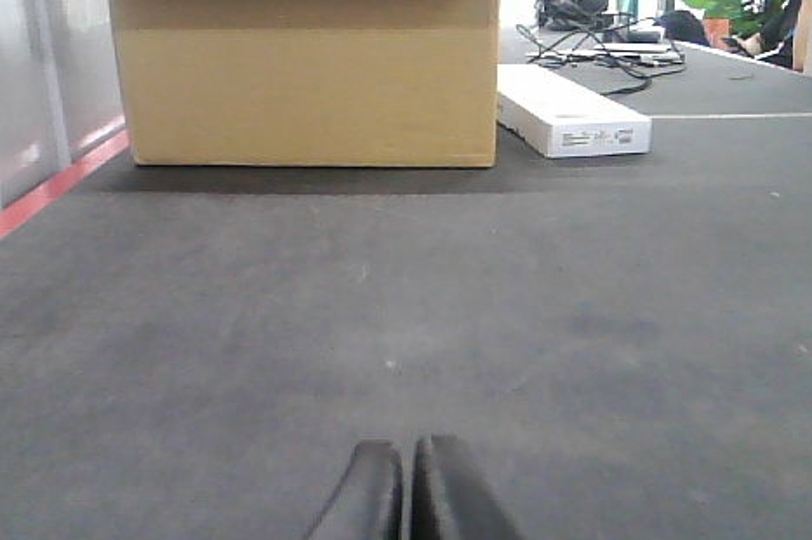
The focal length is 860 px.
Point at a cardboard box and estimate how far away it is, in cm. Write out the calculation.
Position in the image: (289, 59)
Edges: (119, 61), (494, 61)
Size in pixels = 494 - 119 = 375 px
Physical size ~ 44.3 cm
Depth = focal length * physical size / size in pixels = 860 * 44.3 / 375 = 101.6 cm
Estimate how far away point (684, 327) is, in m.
0.61
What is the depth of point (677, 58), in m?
2.05
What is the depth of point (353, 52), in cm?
101.3
